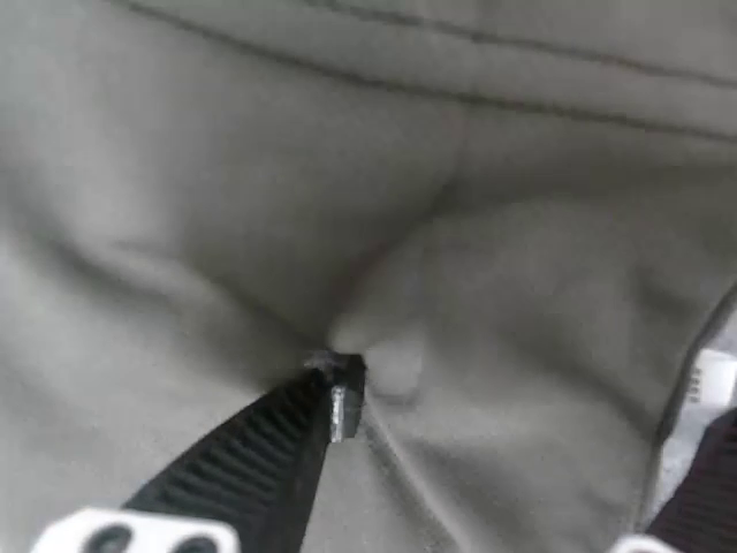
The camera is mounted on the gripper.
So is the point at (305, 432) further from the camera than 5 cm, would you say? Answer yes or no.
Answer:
Yes.
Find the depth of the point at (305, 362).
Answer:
Around 12.7 cm.
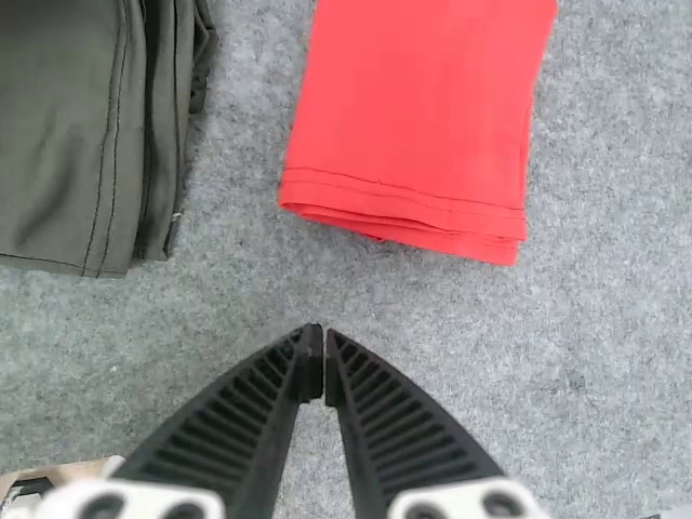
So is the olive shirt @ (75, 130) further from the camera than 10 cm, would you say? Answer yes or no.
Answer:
Yes.
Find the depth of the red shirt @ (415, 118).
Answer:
Around 26.5 cm.
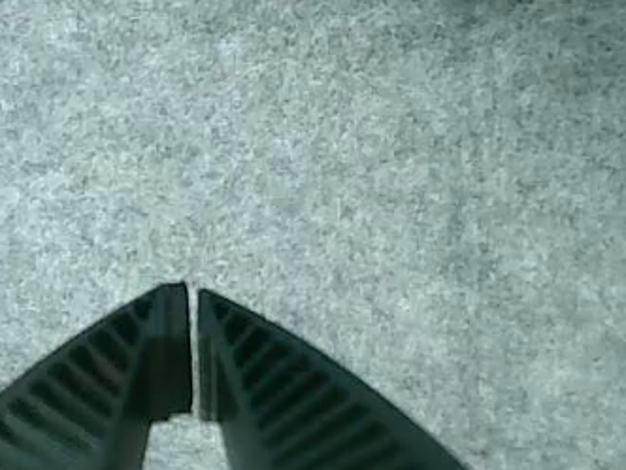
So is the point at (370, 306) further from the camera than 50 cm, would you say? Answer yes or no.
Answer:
No.
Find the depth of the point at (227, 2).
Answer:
Around 21.9 cm.
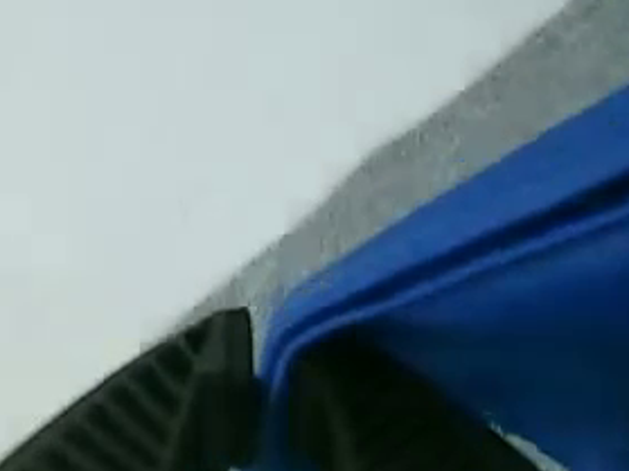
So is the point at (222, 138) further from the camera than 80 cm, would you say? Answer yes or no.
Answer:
No.
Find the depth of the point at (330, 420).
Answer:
Around 11.4 cm.
